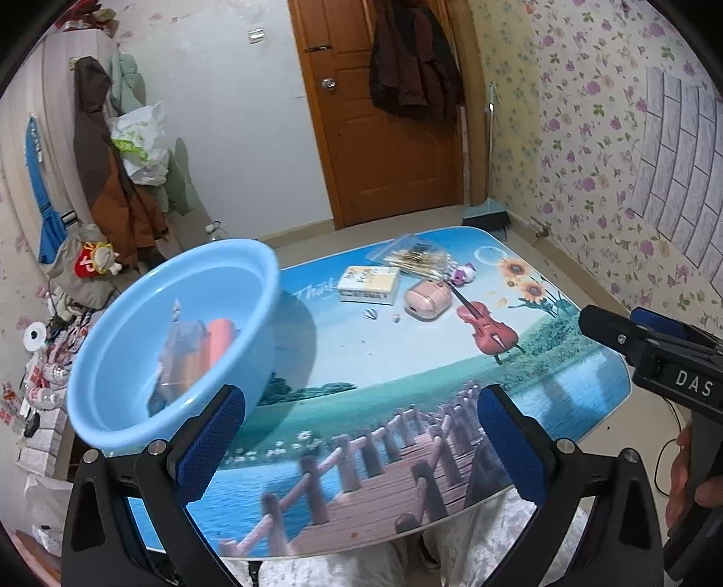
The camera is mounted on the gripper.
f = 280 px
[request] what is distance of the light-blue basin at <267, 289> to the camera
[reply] Close to 19.1 cm.
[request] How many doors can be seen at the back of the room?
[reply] One
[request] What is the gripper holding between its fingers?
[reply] Nothing
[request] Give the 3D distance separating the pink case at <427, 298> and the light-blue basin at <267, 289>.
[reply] About 15.2 cm.
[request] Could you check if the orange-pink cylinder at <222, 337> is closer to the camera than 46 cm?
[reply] Yes.
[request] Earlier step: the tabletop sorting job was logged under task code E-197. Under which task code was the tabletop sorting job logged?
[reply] The job was logged under task code E-197.
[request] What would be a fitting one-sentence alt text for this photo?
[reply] An open gripper faces a table with a scenic printed top, holding a plastic basin and several small items, in a room with a door.
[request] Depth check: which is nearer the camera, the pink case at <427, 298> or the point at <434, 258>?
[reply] The pink case at <427, 298> is closer to the camera.
